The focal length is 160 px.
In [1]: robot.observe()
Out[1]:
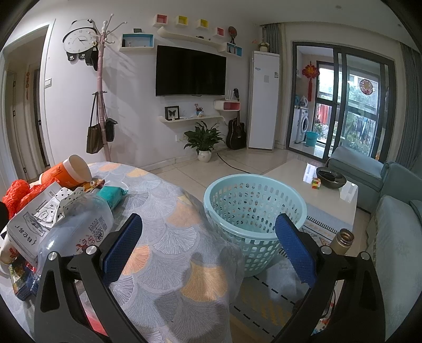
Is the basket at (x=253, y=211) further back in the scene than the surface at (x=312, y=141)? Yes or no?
No
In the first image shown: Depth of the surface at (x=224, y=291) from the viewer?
Looks like 0.13 m.
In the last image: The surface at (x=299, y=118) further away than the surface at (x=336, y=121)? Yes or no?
Yes
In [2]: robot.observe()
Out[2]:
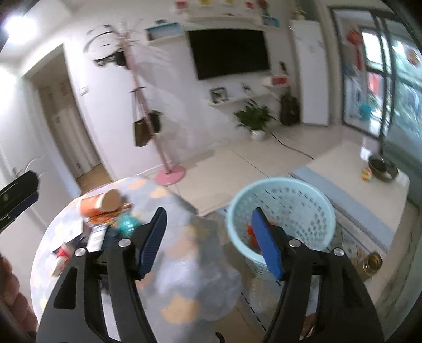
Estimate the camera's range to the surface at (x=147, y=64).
1.33 m, roughly.
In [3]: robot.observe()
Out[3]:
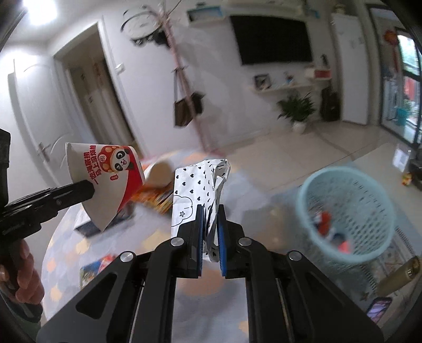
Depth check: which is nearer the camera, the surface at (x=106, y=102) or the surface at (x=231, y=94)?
The closer one is the surface at (x=231, y=94).
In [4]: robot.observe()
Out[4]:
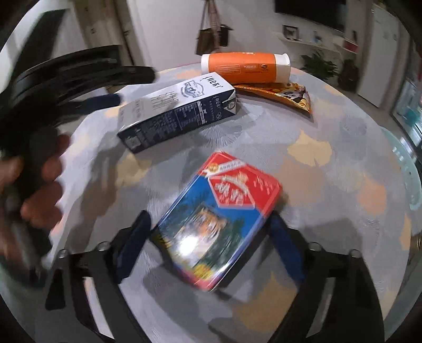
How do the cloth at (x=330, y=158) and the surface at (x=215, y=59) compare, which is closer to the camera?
The cloth at (x=330, y=158) is nearer.
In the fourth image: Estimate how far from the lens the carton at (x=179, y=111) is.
Looks like 0.15 m.
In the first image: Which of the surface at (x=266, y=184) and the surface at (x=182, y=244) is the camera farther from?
The surface at (x=266, y=184) is further.
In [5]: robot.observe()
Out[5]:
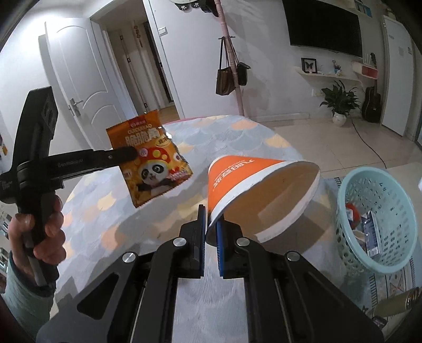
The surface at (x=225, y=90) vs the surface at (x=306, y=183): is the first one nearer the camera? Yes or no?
No
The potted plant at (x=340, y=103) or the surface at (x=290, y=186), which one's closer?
The surface at (x=290, y=186) is the nearer one.
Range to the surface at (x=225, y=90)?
Roughly 1.28 m.
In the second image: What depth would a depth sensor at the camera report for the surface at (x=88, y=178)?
2.36 m from the camera.
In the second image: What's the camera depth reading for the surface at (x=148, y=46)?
Estimated at 1.23 m.
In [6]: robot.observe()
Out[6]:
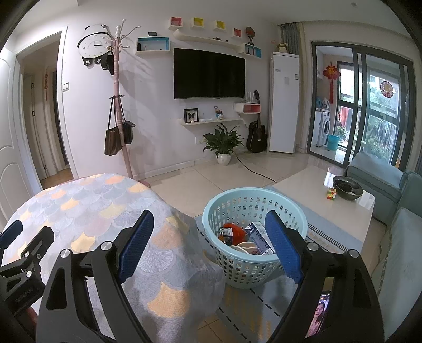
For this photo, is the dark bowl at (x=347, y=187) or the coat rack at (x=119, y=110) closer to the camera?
The dark bowl sits closer.
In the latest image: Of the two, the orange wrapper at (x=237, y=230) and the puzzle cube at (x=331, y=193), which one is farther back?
The puzzle cube, by depth.
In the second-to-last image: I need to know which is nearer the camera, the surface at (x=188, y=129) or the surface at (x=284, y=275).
The surface at (x=284, y=275) is closer.
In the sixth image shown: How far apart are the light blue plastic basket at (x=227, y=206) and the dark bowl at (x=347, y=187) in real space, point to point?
Best guess: 0.94 m.
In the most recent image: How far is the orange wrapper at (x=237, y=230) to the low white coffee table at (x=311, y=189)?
approx 0.71 m
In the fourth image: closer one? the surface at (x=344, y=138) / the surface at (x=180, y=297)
Should be the surface at (x=180, y=297).
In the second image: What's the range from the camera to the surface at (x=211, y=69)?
About 1.55 m.
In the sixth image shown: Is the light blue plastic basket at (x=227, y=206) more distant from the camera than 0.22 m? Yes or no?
Yes
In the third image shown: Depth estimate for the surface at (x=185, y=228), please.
About 0.09 m from the camera.
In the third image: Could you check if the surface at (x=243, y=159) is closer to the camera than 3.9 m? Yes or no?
Yes
